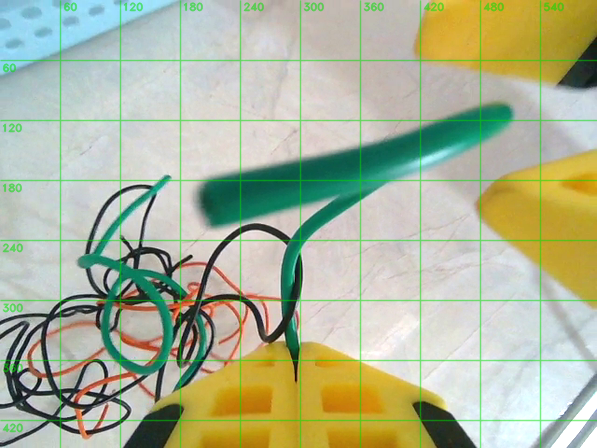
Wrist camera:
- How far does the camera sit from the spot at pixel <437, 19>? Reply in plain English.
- 9.2 centimetres or so.
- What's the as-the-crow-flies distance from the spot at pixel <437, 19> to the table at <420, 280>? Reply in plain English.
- ~19.1 centimetres
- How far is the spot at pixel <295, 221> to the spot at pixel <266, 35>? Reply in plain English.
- ~12.8 centimetres
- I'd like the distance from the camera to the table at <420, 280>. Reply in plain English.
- Roughly 25.2 centimetres.
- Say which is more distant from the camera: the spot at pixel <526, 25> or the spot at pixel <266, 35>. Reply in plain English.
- The spot at pixel <266, 35> is the farther one.
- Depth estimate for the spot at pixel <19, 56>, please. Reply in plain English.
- It's about 19.1 centimetres away.
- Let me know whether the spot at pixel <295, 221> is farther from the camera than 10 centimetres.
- Yep
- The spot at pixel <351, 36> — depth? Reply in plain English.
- 26.3 centimetres, roughly.
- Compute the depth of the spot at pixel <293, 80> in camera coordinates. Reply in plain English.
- 24.7 centimetres, roughly.
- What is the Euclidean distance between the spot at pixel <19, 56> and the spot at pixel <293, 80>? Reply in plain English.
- About 15.5 centimetres apart.
